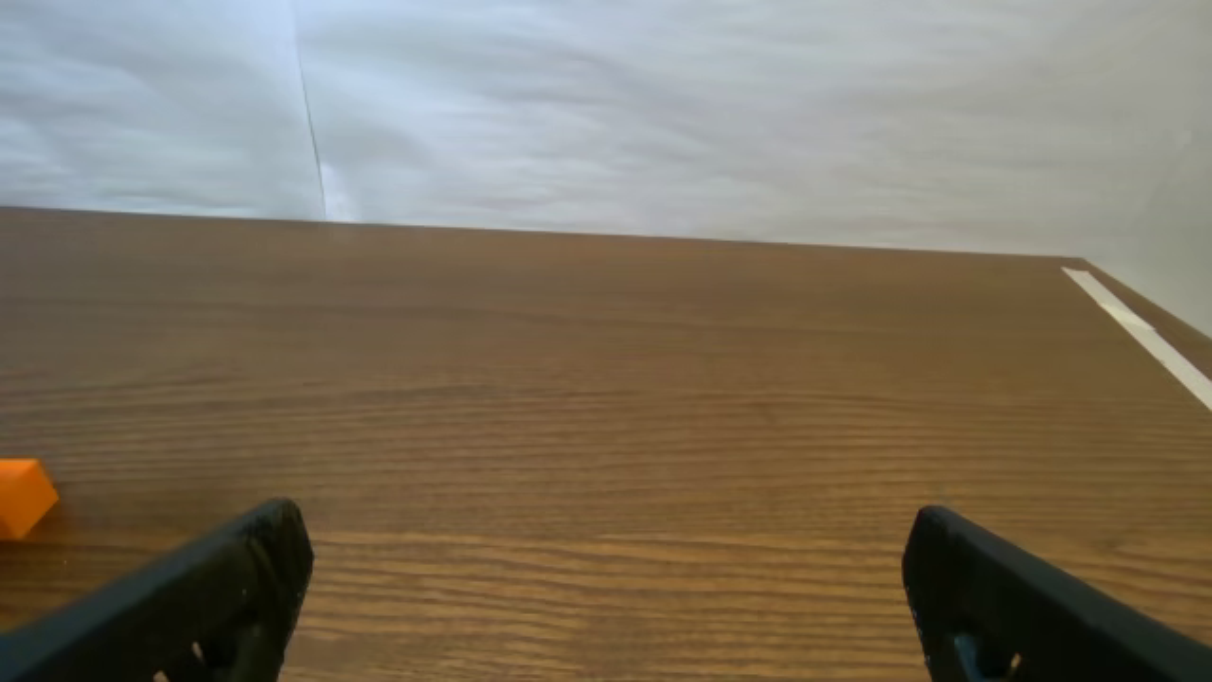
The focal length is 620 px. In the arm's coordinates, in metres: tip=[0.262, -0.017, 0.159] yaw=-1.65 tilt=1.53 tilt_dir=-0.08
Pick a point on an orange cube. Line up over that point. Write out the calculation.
Orange cube: at (31, 493)
Spot straight below the gripper: below the image
Error right in the image ≈ -0.265 m
Error up in the image ≈ 0.139 m
Image right, in the arm's axes = (cos(yaw), sin(yaw)) = (cos(-1.65), sin(-1.65)) = (-0.079, -0.997)
Image up, in the arm's axes = (-sin(yaw), cos(yaw)) = (0.997, -0.079)
Move = error right * image right + error up * image up = -0.265 * (-0.079, -0.997) + 0.139 * (0.997, -0.079) = (0.160, 0.253) m
Goal = tip + move = (0.262, -0.017) + (0.160, 0.253) = (0.422, 0.236) m
Distance to move = sqrt(0.160^2 + 0.253^2) = 0.299 m
Lined up before the move (within 0.02 m)? 0.299 >= 0.02, so no
